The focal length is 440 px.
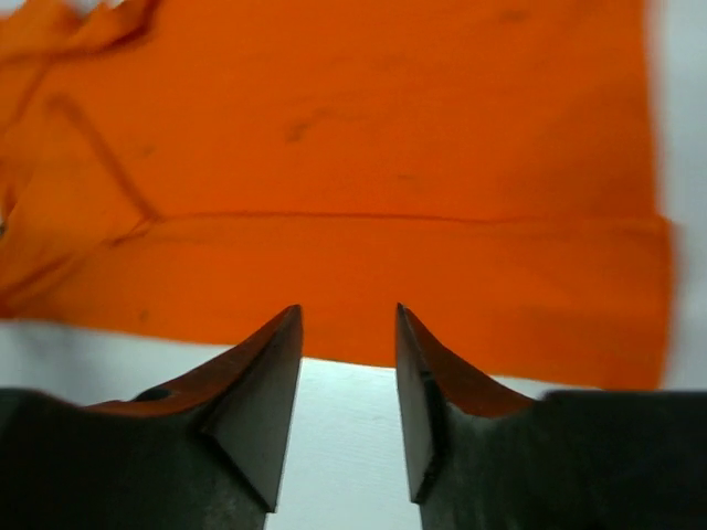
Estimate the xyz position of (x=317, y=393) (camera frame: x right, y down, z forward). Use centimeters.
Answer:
(-3.5, 10.3, 34.1)

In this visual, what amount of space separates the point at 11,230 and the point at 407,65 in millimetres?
440

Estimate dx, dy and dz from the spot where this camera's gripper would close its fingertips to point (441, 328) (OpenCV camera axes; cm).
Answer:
(6.0, 2.7, 15.0)

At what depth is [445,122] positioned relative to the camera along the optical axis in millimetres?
290

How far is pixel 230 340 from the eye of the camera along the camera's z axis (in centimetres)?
36.3

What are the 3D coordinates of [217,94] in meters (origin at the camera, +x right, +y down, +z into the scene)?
(-0.119, -0.138, 0.353)

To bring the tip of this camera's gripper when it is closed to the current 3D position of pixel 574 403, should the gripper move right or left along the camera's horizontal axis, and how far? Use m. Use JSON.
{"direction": "right", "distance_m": 0.022}

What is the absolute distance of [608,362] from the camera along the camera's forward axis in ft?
0.870

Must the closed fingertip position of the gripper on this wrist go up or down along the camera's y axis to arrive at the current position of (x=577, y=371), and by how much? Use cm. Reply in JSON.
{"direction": "down", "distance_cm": 5.0}

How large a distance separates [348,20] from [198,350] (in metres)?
0.293

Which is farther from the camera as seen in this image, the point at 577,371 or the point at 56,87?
the point at 56,87

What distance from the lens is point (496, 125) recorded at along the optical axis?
27.8 centimetres

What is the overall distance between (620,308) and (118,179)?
418 mm

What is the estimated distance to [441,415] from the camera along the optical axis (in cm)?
6.4

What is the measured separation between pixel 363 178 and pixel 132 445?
0.277 meters

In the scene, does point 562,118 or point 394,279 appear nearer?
point 562,118

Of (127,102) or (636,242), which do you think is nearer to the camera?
(636,242)

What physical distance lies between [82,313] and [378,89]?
358 mm

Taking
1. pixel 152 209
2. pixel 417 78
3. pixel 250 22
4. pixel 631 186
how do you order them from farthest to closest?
pixel 152 209, pixel 250 22, pixel 417 78, pixel 631 186

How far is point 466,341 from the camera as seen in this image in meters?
0.295

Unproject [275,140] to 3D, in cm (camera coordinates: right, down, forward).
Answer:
(-6.7, -9.5, 33.6)

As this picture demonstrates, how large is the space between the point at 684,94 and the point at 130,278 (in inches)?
17.27

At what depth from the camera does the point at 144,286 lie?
39.2cm

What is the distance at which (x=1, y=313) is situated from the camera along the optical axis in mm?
462

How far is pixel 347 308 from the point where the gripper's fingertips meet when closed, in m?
0.174

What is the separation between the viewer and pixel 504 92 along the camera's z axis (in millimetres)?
275

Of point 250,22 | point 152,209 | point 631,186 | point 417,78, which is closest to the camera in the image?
point 631,186
